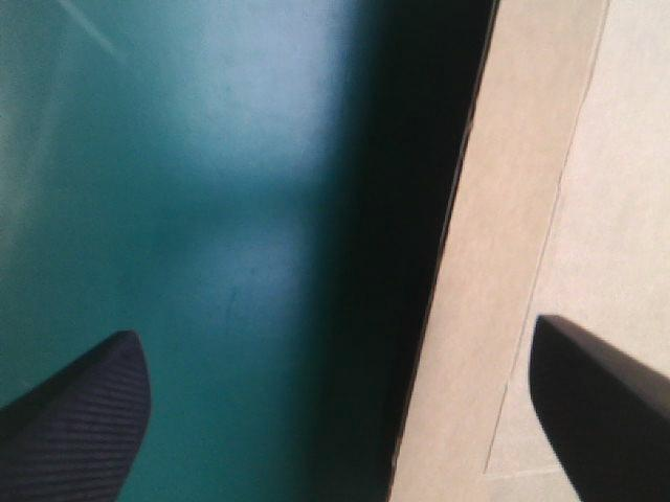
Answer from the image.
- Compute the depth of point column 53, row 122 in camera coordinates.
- roughly 15.5 centimeters
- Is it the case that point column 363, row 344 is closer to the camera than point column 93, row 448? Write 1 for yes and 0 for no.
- 0
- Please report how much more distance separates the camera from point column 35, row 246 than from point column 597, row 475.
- roughly 6.7 centimeters
